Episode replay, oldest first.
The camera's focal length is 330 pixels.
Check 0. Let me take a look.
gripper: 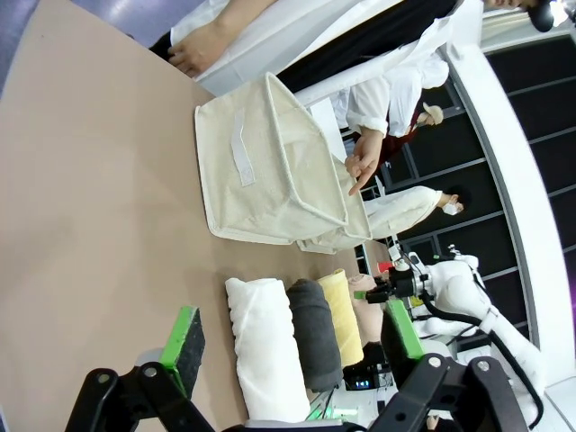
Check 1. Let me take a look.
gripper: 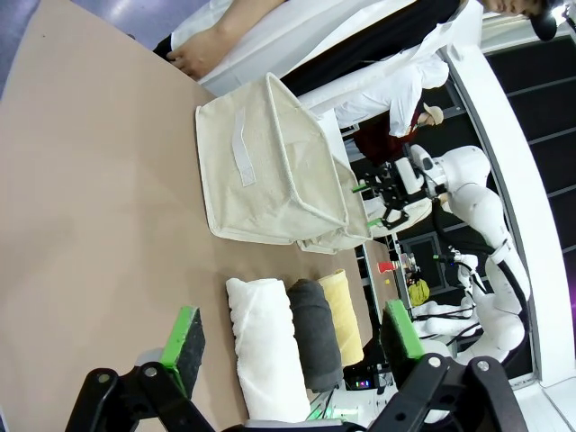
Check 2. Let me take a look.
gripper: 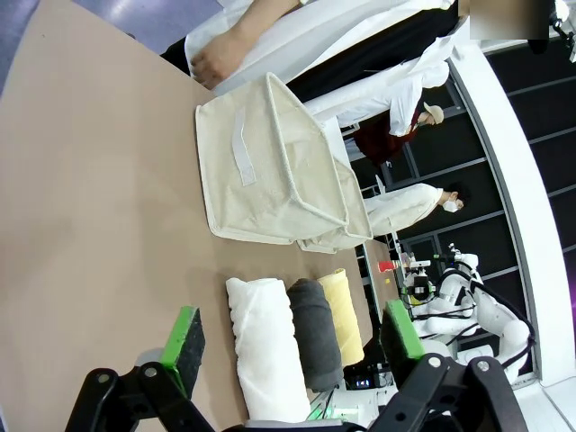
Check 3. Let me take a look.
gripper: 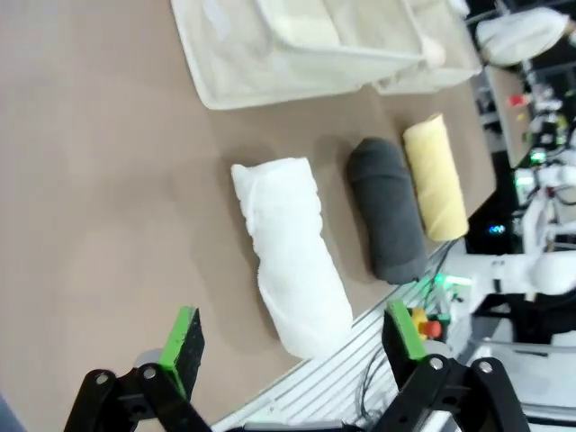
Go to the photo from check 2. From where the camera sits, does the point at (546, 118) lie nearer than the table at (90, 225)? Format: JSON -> {"answer": false}
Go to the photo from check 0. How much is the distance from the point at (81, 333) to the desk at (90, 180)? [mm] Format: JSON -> {"answer_mm": 147}
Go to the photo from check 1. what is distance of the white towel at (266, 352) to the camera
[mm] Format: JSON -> {"answer_mm": 386}
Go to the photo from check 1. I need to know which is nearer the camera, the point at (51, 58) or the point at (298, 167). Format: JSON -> {"answer": "point at (51, 58)"}
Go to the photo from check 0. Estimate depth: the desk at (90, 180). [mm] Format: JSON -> {"answer_mm": 280}
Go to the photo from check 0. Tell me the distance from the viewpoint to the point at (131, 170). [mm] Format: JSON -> {"answer_mm": 338}
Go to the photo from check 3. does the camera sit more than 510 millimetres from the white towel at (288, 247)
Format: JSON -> {"answer": false}
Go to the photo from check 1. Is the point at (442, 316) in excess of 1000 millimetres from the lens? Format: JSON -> {"answer": true}
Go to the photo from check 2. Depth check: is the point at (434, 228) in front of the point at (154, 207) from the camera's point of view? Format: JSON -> {"answer": false}
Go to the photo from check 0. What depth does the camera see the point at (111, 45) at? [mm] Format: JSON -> {"answer_mm": 339}
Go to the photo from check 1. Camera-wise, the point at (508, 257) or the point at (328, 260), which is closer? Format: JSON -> {"answer": "point at (508, 257)"}
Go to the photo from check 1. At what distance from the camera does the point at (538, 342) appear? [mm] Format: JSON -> {"answer_mm": 2863}
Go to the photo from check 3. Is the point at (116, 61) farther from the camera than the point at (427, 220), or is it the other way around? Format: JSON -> {"answer": "point at (427, 220)"}
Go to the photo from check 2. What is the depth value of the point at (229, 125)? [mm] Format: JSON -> {"answer_mm": 457}
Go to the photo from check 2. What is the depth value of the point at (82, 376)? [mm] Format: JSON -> {"answer_mm": 210}
